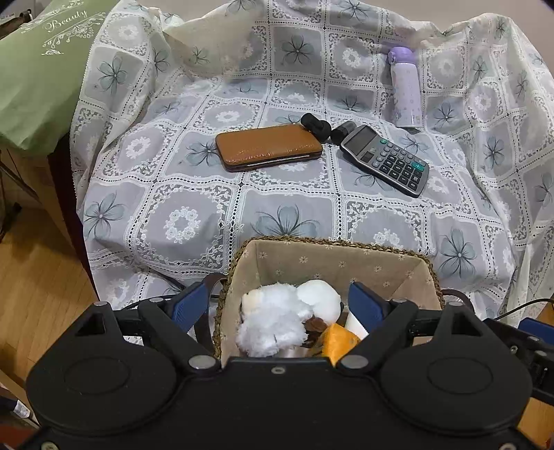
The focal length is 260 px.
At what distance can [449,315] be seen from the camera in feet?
0.244

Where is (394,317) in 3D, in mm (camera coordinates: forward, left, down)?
(84, -42, 33)

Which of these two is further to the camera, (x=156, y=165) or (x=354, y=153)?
(x=354, y=153)

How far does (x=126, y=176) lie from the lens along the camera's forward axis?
1.038ft

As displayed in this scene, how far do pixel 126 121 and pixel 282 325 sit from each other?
41.2 centimetres

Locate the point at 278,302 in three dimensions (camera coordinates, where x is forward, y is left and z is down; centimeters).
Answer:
(22.8, 0.1, 6.9)

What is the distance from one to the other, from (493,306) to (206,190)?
464mm

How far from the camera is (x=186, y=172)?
32.2cm

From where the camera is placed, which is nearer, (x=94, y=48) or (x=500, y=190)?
(x=94, y=48)

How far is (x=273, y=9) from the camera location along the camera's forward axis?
15.28 inches

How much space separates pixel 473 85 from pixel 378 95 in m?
0.260

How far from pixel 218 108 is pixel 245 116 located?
2.66 inches

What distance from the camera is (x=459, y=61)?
1.267 feet

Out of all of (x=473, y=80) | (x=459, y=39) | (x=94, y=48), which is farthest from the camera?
(x=473, y=80)

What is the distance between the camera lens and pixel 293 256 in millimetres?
283

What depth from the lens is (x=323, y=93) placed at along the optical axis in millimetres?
527

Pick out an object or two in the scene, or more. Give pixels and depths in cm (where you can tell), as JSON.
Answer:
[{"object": "lilac bottle", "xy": [405, 87], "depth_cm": 44.2}, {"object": "white plush toy", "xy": [277, 318], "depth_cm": 20.1}, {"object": "flowered lace cloth", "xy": [180, 215]}, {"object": "brown case", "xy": [268, 147], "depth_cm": 35.1}, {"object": "calculator", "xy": [386, 159], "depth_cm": 37.5}]

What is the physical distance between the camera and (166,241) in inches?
10.58
